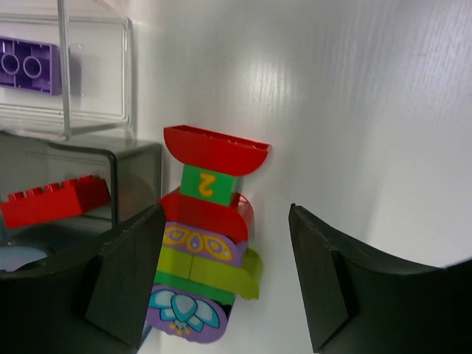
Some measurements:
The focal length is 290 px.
Measuring each object's horizontal distance from the right edge of the image, which is farther, the green brick at [205, 184] or the purple brick at [30, 64]? Answer: The purple brick.
Should an alarm that triggers when the purple brick at [30, 64] is left of the gripper in the camera view stay silent? Answer: No.
